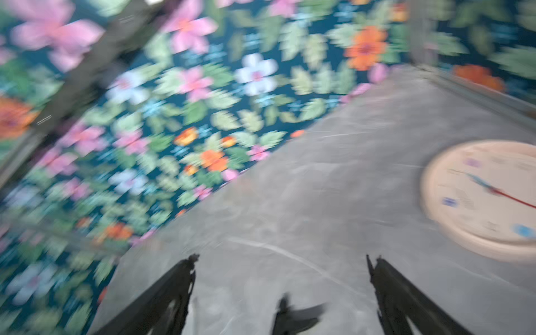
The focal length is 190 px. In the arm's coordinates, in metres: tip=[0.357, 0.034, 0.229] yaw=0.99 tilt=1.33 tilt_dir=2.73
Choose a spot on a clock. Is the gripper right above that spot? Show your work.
Clock: pixel (479, 179)
Going straight down, the gripper lands at: (385, 330)
Gap right in the image ≈ 0.157 m
Gap up in the image ≈ 0.114 m
Image right, in the arm's axes = (cos(yaw), sin(yaw)) = (cos(0.99), sin(0.99)) = (0.549, 0.836)
Image up, in the arm's axes = (-sin(yaw), cos(yaw)) = (-0.836, 0.549)
Move = gap right × image right + gap up × image up = 0.157 × (0.549, 0.836) + 0.114 × (-0.836, 0.549) = (-0.009, 0.194) m
Goal = tip + move = (0.357, 0.034) + (-0.009, 0.194) = (0.348, 0.228) m
Length of the move = √((-0.009)² + 0.194²) = 0.194 m
Lined up (within 0.02 m)? 0.194 ≥ 0.02, so no
